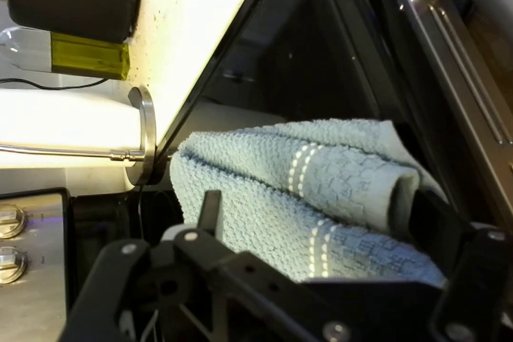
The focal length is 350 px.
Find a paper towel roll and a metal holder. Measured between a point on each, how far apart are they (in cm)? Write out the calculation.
Paper towel roll: pixel (26, 118), depth ≈ 47.7 cm
Metal holder: pixel (142, 156), depth ≈ 53.7 cm
Gap across the image ≈ 14.9 cm
Depth gap = 53.7 - 47.7 = 6.0 cm
Total distance = √(gap across the image² + depth gap²) = √(14.9² + 6.0²) = 16.1 cm
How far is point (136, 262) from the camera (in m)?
0.10
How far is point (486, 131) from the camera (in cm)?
20.6
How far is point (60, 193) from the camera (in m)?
0.58
